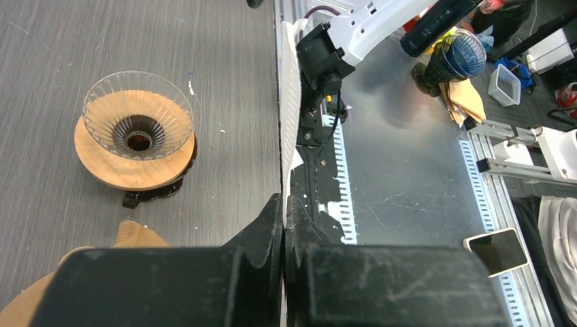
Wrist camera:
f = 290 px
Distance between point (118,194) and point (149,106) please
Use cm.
about 13.1 cm
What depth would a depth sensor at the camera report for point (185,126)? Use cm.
about 34.3 cm
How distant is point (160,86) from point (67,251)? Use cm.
about 22.1 cm
